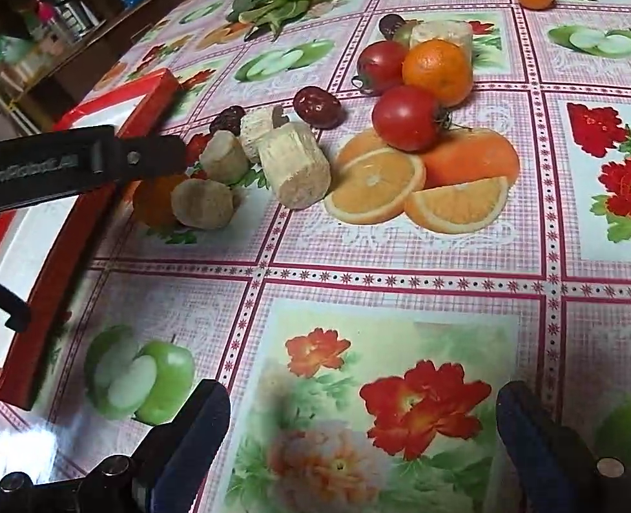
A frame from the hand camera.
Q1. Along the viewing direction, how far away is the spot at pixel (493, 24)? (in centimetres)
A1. roughly 22.5 centimetres

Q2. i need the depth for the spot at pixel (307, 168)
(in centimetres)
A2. roughly 16.9 centimetres

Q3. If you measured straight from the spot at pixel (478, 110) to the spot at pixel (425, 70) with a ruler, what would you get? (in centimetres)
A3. roughly 3.6 centimetres

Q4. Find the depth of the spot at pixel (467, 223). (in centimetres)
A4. roughly 14.9 centimetres

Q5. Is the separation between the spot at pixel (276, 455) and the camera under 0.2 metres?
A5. yep

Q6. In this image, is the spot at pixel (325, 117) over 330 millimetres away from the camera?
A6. nope

